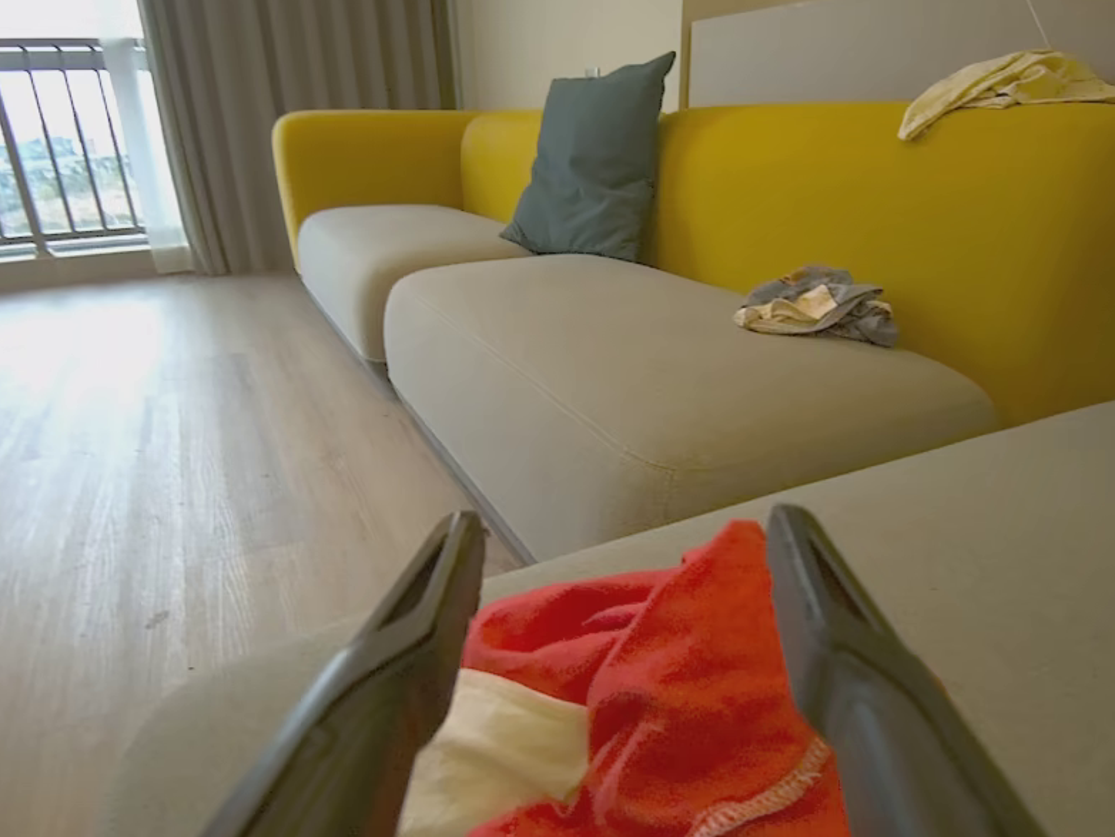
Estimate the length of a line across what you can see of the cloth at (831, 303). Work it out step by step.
True size ≈ 18.8 cm
Edges: (748, 294), (890, 310)
Size in the image = √((890 − 748)² + (310 − 294)²) = 143 px
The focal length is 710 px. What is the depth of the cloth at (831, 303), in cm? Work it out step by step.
Depth = focal length × true size / size in the image = 710 × 18.8 / 143 = 93.3 cm
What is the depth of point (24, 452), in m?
1.440
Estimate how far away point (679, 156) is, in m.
1.433
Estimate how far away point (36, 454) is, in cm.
144.0
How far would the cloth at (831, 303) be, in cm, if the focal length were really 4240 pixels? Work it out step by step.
Depth = focal length × true size / size in the image = 4240 × 18.8 / 143 = 557.4 cm
